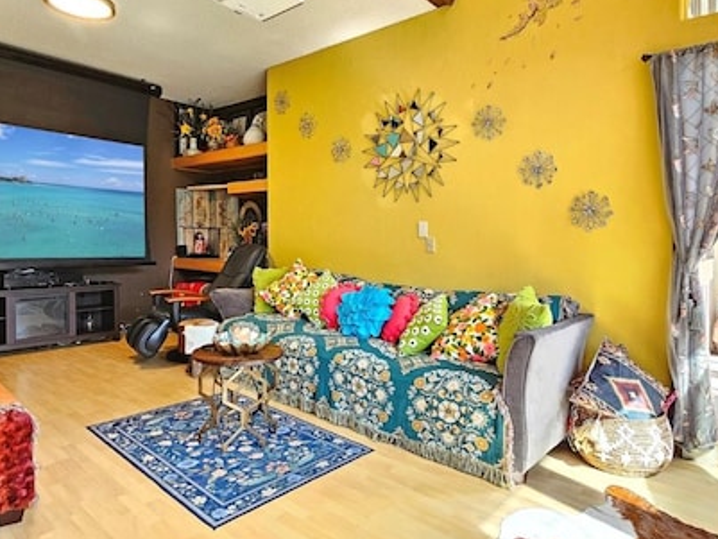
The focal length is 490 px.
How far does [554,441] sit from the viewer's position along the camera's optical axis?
8.14 feet

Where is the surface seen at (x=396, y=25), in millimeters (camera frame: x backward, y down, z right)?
(-3634, -1823, 274)

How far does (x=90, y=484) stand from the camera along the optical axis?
2159mm

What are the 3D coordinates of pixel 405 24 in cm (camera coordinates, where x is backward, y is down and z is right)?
(-359, -181, 34)

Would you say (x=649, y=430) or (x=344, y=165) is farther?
(x=344, y=165)

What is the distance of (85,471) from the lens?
89.1 inches

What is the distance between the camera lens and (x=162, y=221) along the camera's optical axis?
5593 millimetres

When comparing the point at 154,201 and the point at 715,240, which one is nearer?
the point at 715,240

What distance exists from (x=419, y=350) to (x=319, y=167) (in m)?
2.02

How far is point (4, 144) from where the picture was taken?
13.8 ft

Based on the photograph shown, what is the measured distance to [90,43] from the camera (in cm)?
392

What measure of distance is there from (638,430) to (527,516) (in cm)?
77

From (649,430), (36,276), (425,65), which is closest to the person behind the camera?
(649,430)

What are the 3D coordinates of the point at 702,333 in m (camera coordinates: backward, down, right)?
(-2.48, 0.32, 1.70)

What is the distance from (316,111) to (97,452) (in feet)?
9.97

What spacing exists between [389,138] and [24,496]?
305 cm

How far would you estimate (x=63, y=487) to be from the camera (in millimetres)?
2124

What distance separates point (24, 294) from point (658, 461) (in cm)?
486

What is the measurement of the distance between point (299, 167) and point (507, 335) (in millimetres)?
2596

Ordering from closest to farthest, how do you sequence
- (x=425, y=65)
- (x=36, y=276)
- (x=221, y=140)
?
(x=425, y=65), (x=36, y=276), (x=221, y=140)

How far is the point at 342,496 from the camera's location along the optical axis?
6.94 feet

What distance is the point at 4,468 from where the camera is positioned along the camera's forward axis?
1.81 metres
